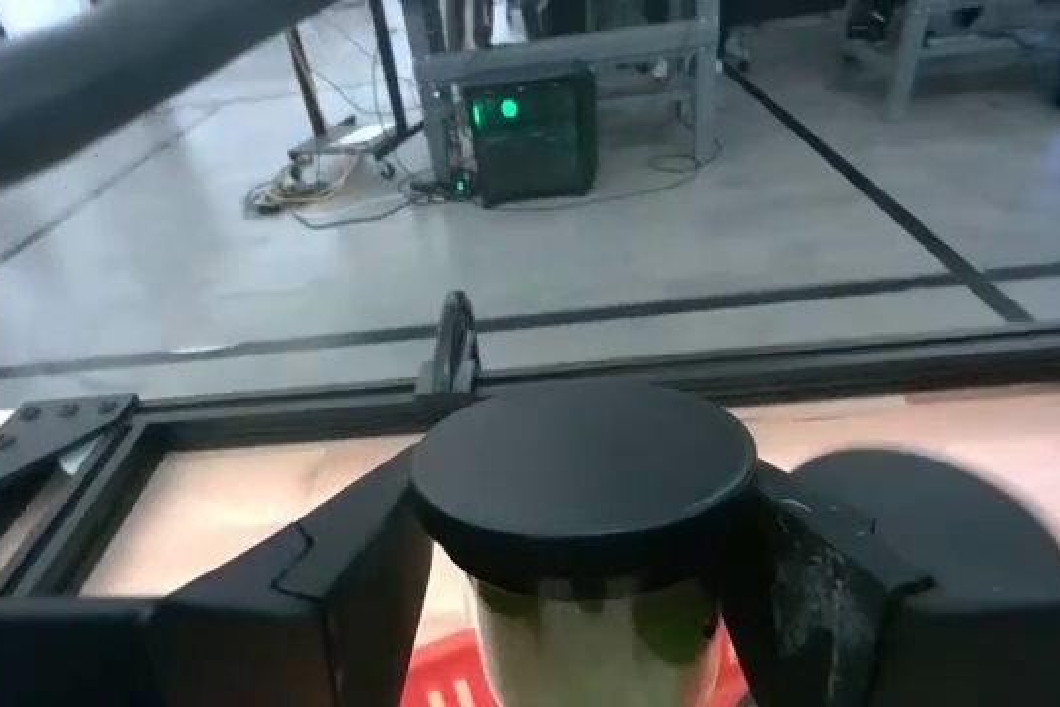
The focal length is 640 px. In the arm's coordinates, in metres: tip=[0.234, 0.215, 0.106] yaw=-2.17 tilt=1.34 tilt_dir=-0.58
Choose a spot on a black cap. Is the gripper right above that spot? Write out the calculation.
Black cap: at (578, 478)
Going straight down, the gripper lands at: (569, 470)
Offset right in the image: about 0.001 m
Offset up in the image: about -0.020 m
Image right, in the arm's axes = (cos(yaw), sin(yaw)) = (cos(-2.17), sin(-2.17)) = (-0.564, -0.826)
Image up, in the arm's axes = (-sin(yaw), cos(yaw)) = (0.826, -0.564)
Move = offset right * image right + offset up * image up = 0.001 * (-0.564, -0.826) + (-0.020) * (0.826, -0.564) = (-0.017, 0.010) m
New position = tip + move = (0.234, 0.215) + (-0.017, 0.010) = (0.217, 0.225) m
Distance to move = sqrt((-0.017)^2 + 0.010^2) = 0.01972 m
Lined up (within 0.02 m)? 0.01972 < 0.02, so yes
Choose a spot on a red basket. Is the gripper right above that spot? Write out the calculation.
Red basket: at (448, 674)
Going straight down, the gripper lands at: (569, 470)
Offset right in the image: about -0.038 m
Offset up in the image: about 0.029 m, ignoring height (the point only appears below the landing spot because of the viewpoint)
Image right, in the arm's axes = (cos(yaw), sin(yaw)) = (cos(-2.17), sin(-2.17)) = (-0.564, -0.826)
Image up, in the arm's axes = (-sin(yaw), cos(yaw)) = (0.826, -0.564)
Move = offset right * image right + offset up * image up = -0.038 * (-0.564, -0.826) + 0.029 * (0.826, -0.564) = (0.045, 0.015) m
New position = tip + move = (0.234, 0.215) + (0.045, 0.015) = (0.279, 0.230) m
Distance to move = sqrt(0.045^2 + 0.015^2) = 0.047 m
Lined up (within 0.02 m)? 0.047 >= 0.02, so no
